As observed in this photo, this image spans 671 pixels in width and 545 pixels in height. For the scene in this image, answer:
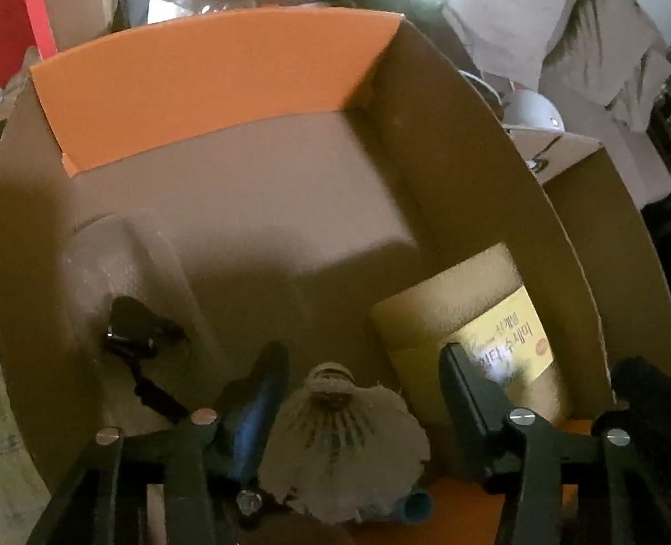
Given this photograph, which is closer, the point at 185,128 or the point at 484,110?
the point at 484,110

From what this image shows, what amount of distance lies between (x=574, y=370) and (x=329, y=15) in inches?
10.29

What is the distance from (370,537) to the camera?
0.155 meters

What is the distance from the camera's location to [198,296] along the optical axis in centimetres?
18.5

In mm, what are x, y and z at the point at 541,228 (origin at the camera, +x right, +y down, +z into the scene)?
(120, -25, 174)

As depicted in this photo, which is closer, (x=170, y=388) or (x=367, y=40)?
(x=170, y=388)

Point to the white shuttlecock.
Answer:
(343, 451)

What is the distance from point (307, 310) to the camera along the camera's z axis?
0.662 feet

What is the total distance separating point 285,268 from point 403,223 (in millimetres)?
91

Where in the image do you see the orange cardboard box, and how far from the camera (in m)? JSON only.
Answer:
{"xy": [220, 72], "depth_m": 0.173}

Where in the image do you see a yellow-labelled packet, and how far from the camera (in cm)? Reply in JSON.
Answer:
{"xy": [499, 339], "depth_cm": 16.0}

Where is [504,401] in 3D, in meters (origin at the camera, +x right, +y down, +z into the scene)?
(0.046, 0.036, 0.082)

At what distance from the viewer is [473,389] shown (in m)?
0.086

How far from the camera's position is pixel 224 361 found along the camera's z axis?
0.179 m

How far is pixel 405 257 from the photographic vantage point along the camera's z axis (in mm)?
232

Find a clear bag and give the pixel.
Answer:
[142, 345]

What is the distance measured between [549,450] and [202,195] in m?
0.213

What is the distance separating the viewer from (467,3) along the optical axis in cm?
53.0

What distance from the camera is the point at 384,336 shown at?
7.89 inches

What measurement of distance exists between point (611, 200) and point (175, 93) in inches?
18.35

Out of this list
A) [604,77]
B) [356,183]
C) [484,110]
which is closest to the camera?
[484,110]
